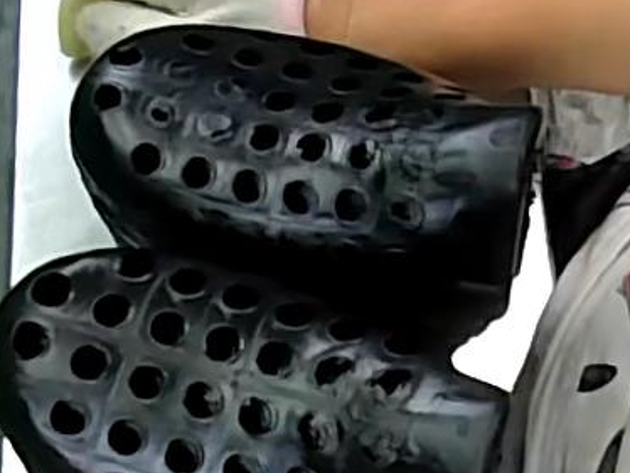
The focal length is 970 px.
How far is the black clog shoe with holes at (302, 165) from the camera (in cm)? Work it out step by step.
Edge pixels: (71, 100), (525, 233)
Physical span ≈ 14.2 cm
Apparent span = √((525 - 71)² + (233 - 100)²) = 473 px
Distance = focal length × physical span / apparent span = 970 × 14.2 / 473 = 29.1 cm
